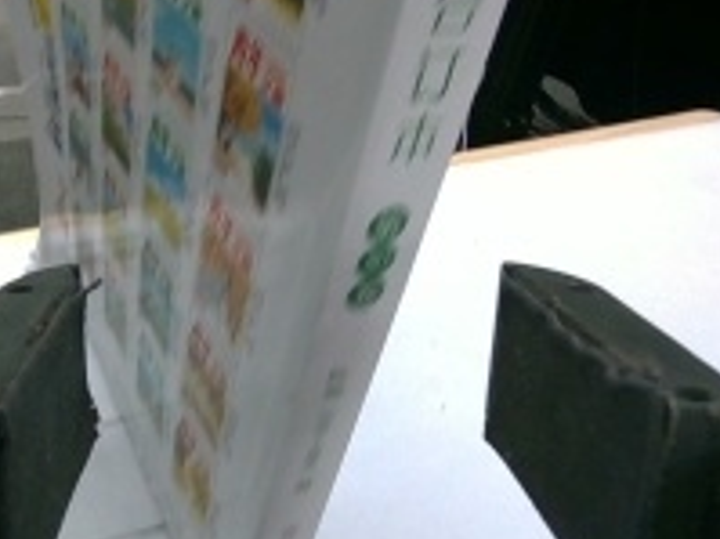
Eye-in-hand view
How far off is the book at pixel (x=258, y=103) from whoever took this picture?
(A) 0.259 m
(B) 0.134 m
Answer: (B) 0.134 m
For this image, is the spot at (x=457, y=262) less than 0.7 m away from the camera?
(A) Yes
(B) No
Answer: (A) Yes
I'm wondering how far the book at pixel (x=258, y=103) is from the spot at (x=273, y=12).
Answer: 0.016 m
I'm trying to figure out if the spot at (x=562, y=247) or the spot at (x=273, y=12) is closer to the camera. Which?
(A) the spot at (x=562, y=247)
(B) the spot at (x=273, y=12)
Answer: (B) the spot at (x=273, y=12)
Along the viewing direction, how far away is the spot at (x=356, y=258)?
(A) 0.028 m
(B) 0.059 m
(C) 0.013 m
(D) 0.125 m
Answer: (D) 0.125 m
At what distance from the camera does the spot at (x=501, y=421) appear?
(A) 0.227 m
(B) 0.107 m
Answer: (B) 0.107 m
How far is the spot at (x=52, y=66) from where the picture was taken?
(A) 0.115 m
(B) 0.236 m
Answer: (B) 0.236 m
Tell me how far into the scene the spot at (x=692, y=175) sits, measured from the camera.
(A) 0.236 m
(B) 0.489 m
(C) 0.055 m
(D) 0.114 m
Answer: (B) 0.489 m
